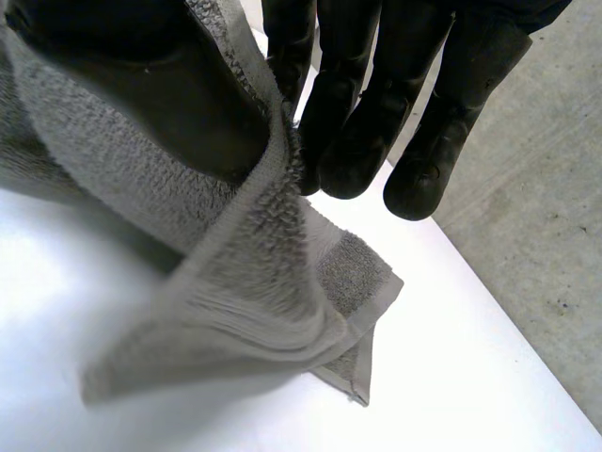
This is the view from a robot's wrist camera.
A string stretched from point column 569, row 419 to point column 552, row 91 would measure 19.0 inches.
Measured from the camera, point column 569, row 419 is 19.9 inches away.
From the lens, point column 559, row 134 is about 22.4 inches away.
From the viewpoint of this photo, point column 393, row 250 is 21.2 inches away.
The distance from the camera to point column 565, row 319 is 21.8 inches.
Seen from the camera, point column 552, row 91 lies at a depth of 22.8 inches.
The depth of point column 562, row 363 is 21.9 inches.
